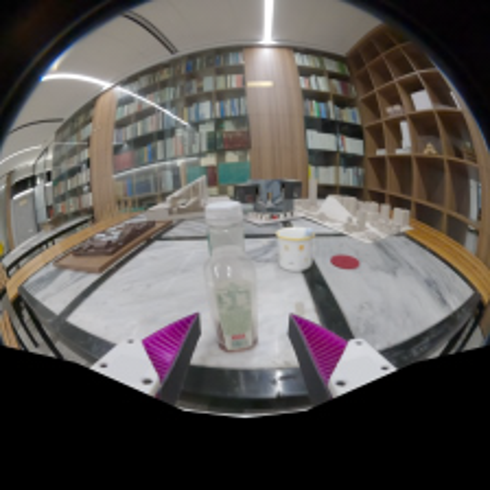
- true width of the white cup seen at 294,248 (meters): 0.082
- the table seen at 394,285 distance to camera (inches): 13.7
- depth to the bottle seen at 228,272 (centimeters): 20.4
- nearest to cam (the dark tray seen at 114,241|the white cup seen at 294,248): white cup
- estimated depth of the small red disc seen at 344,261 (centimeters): 49.2
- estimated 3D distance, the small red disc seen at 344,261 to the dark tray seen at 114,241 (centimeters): 80.8
